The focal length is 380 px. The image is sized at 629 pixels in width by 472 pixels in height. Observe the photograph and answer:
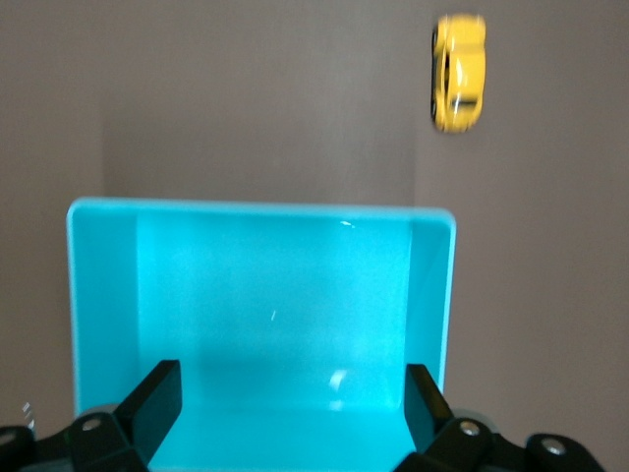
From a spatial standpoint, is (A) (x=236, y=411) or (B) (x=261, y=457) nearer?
(B) (x=261, y=457)

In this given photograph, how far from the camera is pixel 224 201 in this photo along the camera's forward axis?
1.329 ft

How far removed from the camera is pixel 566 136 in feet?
1.318

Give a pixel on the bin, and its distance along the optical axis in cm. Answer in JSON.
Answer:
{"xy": [260, 294], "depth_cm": 42.0}

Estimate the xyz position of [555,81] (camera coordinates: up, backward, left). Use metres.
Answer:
(0.167, -0.395, -0.250)

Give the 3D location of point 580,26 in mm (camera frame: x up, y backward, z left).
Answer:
(220, -390, -271)

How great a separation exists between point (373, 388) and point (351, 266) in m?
0.144

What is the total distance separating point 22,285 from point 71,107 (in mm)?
203

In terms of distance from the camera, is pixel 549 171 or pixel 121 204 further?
pixel 549 171

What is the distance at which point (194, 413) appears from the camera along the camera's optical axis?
0.423 meters

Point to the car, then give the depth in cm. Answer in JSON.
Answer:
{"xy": [460, 74], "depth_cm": 35.6}

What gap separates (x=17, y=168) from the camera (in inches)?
15.83

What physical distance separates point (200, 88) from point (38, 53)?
0.552 feet

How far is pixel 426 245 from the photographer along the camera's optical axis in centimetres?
37.0

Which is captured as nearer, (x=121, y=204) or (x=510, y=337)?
(x=121, y=204)

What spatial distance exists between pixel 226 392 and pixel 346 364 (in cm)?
14.1

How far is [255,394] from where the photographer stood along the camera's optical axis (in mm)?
433

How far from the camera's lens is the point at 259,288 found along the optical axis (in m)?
0.420

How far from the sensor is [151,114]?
0.395 metres
